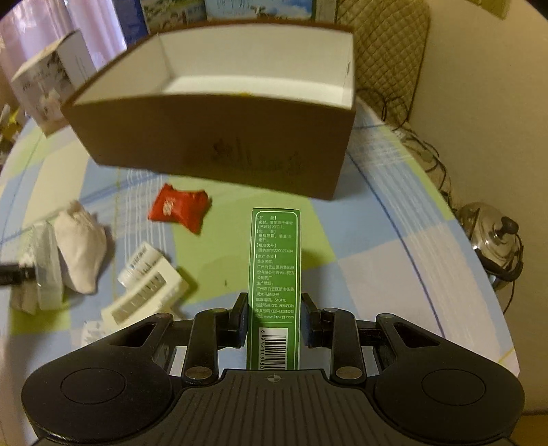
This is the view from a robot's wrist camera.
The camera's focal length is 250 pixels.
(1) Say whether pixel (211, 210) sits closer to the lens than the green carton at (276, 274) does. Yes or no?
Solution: No.
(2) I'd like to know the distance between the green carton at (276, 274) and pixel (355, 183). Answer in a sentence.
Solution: The Euclidean distance from the green carton at (276, 274) to pixel (355, 183) measures 19.5 cm.
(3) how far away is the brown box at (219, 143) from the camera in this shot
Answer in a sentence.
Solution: The brown box at (219, 143) is at a depth of 22.4 cm.
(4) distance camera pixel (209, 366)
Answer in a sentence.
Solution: Pixel (209, 366) is at a depth of 6.0 cm.
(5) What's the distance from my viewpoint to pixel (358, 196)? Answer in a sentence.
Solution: The distance between the camera and pixel (358, 196) comes out to 26.7 cm.
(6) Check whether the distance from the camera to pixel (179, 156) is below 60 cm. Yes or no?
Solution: Yes.
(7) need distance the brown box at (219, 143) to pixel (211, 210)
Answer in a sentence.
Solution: The vector from the brown box at (219, 143) to pixel (211, 210) has a length of 7.3 cm.
